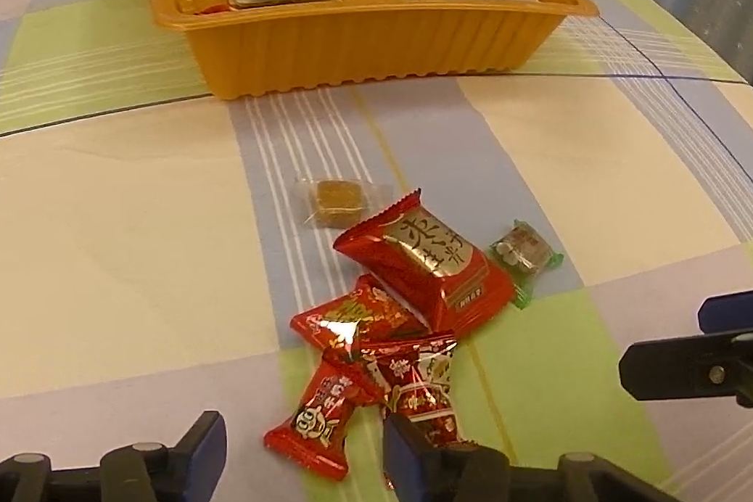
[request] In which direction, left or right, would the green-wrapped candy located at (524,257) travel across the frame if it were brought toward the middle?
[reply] left
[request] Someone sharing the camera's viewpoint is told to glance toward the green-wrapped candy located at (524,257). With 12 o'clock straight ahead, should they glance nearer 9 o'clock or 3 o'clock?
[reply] 3 o'clock
